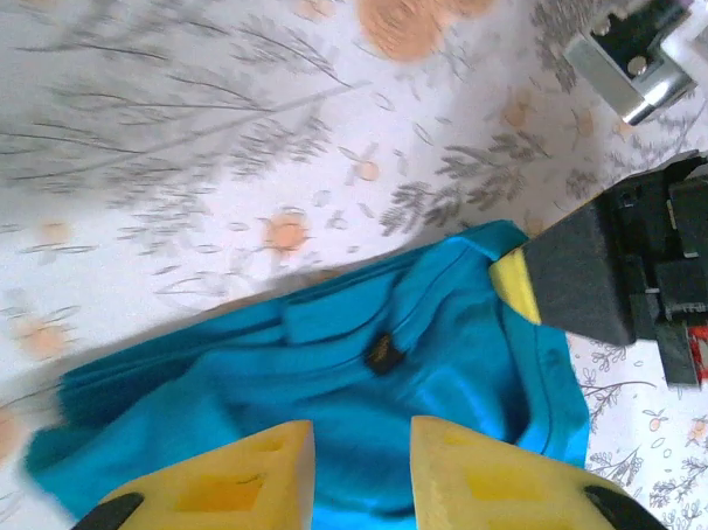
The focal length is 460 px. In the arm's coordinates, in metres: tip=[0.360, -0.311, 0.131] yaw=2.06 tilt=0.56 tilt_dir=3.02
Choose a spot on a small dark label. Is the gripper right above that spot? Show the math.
Small dark label: at (382, 356)
Going straight down, the gripper lands at: (278, 357)
Gap right in the picture: about 0.046 m
Gap up in the picture: about -0.003 m
Picture right, in the arm's axes = (cos(yaw), sin(yaw)) = (cos(2.06), sin(2.06)) = (-0.470, 0.883)
Picture up, in the arm's axes = (-sin(yaw), cos(yaw)) = (-0.883, -0.470)
Move = gap right * picture right + gap up * picture up = 0.046 * (-0.470, 0.883) + (-0.003) * (-0.883, -0.470) = (-0.019, 0.042) m
Goal = tip + move = (0.360, -0.311) + (-0.019, 0.042) = (0.341, -0.269) m
Distance to move = sqrt((-0.019)^2 + 0.042^2) = 0.046 m
Lined up (within 0.02 m)? 0.046 >= 0.02, so no
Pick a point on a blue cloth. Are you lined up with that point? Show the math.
Blue cloth: at (188, 391)
Going straight down, the gripper lands at: (278, 357)
Gap right in the picture: about -0.036 m
Gap up in the picture: about -0.009 m
Picture right, in the arm's axes = (cos(yaw), sin(yaw)) = (cos(2.06), sin(2.06)) = (-0.470, 0.883)
Picture up, in the arm's axes = (-sin(yaw), cos(yaw)) = (-0.883, -0.470)
Move = gap right * picture right + gap up * picture up = -0.036 * (-0.470, 0.883) + (-0.009) * (-0.883, -0.470) = (0.025, -0.028) m
Goal = tip + move = (0.360, -0.311) + (0.025, -0.028) = (0.385, -0.339) m
Distance to move = sqrt(0.025^2 + (-0.028)^2) = 0.038 m
Lined up (within 0.02 m)? 0.038 >= 0.02, so no
